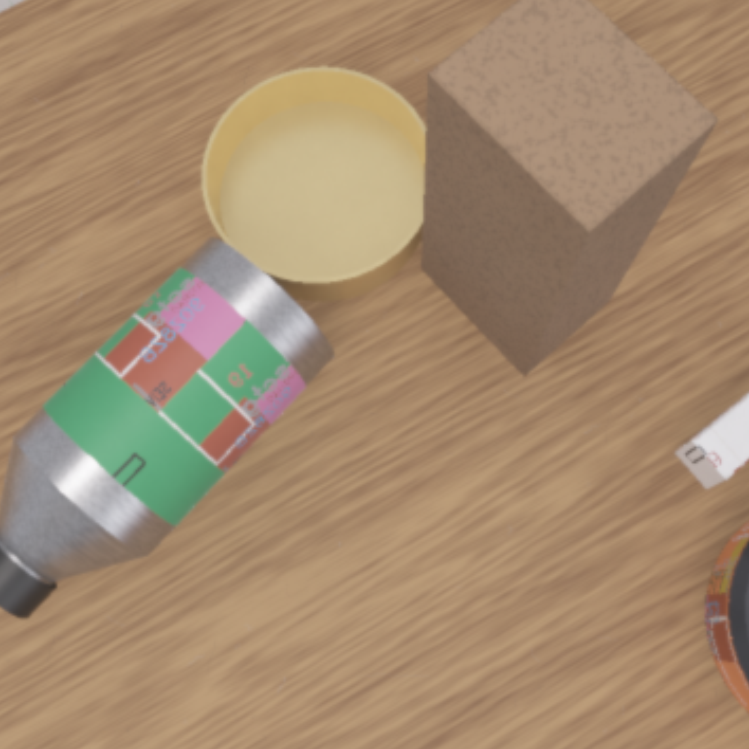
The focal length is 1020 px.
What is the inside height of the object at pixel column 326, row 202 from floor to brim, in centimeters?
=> 2.1
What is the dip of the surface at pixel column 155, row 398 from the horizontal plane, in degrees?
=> 9
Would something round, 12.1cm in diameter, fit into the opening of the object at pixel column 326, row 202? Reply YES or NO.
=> NO.
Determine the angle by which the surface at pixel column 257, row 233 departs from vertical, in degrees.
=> 90
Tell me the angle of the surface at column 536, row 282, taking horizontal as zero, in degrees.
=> 90
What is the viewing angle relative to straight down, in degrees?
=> 14
